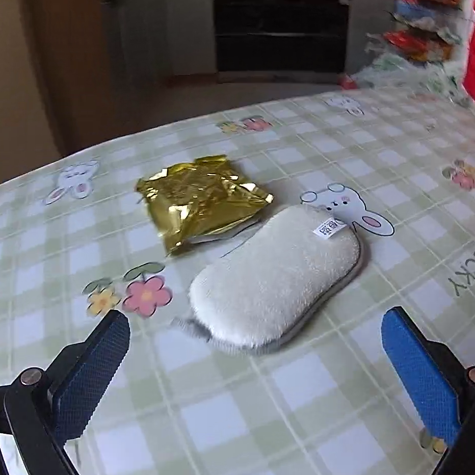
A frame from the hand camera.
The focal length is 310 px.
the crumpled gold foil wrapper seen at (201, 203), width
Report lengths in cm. 10.5 cm.
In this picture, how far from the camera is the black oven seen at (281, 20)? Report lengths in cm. 174.9 cm.
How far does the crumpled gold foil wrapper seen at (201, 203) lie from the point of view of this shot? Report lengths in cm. 29.1 cm.
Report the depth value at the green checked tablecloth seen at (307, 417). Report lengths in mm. 169 mm.
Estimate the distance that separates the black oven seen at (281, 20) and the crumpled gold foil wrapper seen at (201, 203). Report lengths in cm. 196.5 cm.
